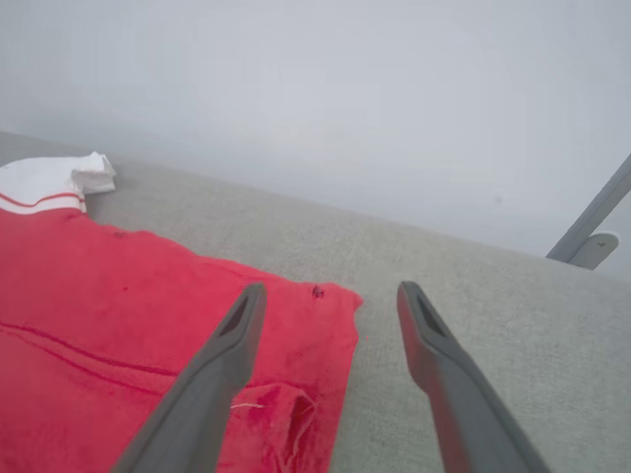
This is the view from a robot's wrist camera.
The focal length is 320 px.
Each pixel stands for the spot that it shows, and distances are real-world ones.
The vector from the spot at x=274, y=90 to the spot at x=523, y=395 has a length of 41.2 centimetres.
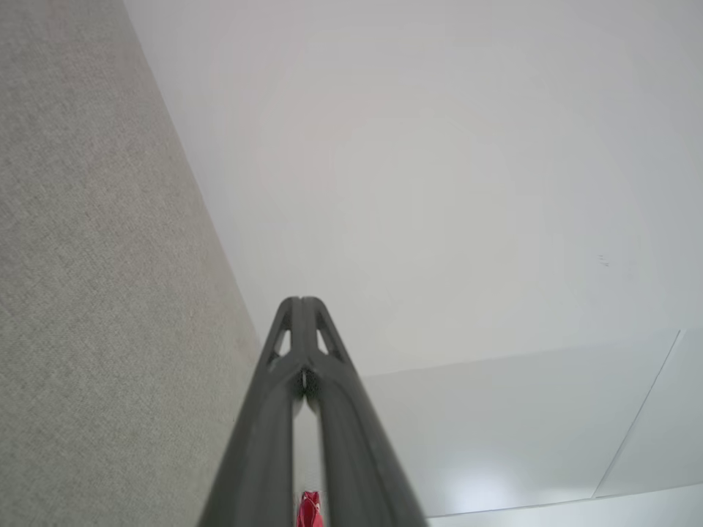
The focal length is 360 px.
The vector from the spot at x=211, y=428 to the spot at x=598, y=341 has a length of 72.4 centimetres.
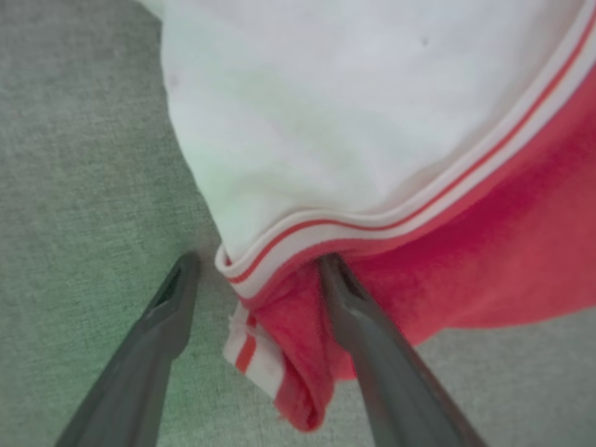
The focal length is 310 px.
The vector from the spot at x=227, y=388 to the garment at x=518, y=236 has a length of 11.8 centimetres.
